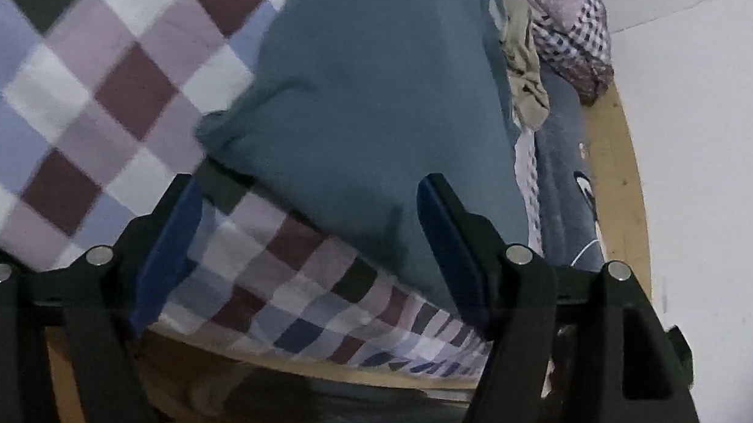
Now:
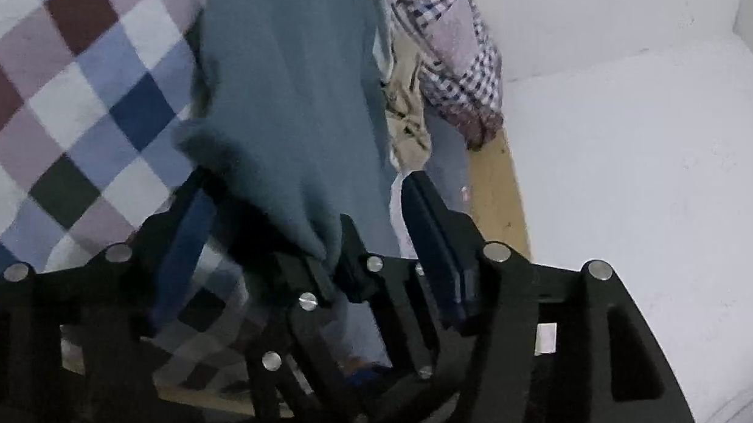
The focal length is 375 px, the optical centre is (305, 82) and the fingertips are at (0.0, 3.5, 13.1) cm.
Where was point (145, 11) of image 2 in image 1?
out of view
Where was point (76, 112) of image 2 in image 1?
[231, 93]
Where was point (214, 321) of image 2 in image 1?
[367, 291]
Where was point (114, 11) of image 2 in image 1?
out of view
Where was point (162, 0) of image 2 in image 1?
out of view
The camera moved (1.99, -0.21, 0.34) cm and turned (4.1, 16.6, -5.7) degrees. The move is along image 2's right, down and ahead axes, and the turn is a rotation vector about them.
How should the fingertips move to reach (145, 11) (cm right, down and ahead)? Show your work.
Same point in image 1: out of view, so can't triangulate
Estimated depth ≈ 14.2 cm
Right of the camera ≈ -6.6 cm
Down from the camera ≈ -2.9 cm
Offset = (right, down, depth) - fingertips = (-6.6, -2.9, 14.2) - (0.0, 3.5, 13.1) = (-6.6, -6.4, 1.1) cm
Between the fingers? no
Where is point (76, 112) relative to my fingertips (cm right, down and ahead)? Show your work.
Same point in image 1: (231, 93)
Lens distortion: too large to triangulate
Estimated depth ≈ 12.1 cm
Right of the camera ≈ -8.5 cm
Down from the camera ≈ 1.1 cm
Offset = (right, down, depth) - fingertips = (-8.5, 1.1, 12.1) - (0.0, 3.5, 13.1) = (-8.5, -2.4, -1.0) cm
Between the fingers? no
